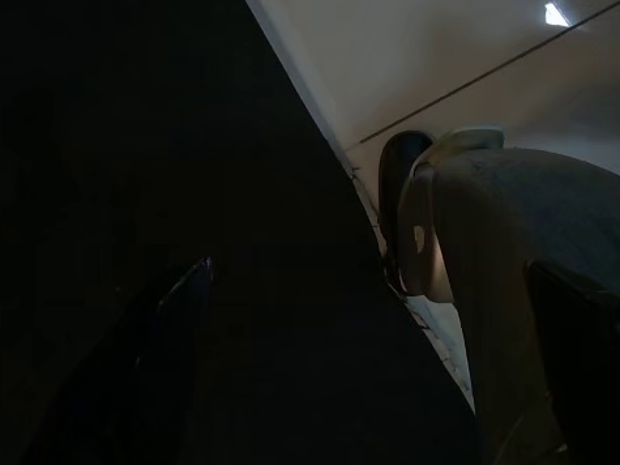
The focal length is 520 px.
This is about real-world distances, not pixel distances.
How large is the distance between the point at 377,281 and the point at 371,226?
0.063m

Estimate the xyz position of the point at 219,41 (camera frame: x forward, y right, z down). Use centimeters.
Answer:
(55.0, -9.4, -20.1)

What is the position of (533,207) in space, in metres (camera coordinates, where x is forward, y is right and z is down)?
(0.152, 0.066, -0.008)

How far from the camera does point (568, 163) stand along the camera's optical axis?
0.629ft

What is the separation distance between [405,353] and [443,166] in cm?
38.4

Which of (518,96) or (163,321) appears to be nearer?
(163,321)

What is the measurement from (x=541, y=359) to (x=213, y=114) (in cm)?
51.2

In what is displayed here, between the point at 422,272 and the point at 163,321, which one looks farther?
the point at 422,272

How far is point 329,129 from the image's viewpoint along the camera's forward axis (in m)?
0.580

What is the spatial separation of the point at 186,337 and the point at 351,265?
0.497m

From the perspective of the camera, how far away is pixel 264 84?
0.554m

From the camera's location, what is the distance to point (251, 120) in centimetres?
56.5

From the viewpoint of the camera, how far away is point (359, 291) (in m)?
0.593

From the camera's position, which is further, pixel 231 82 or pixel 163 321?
pixel 231 82

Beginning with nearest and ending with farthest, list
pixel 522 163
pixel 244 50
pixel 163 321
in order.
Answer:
pixel 163 321
pixel 522 163
pixel 244 50

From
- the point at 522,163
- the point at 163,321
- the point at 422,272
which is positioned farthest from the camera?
the point at 422,272

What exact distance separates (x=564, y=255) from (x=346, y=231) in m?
0.457

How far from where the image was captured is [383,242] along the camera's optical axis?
575 millimetres

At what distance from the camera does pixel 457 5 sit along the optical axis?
542 mm

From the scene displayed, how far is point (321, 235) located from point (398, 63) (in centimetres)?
21.0

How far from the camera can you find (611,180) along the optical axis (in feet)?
0.561

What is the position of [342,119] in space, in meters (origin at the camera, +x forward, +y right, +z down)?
(0.610, 0.038, -0.132)

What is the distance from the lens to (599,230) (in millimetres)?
136
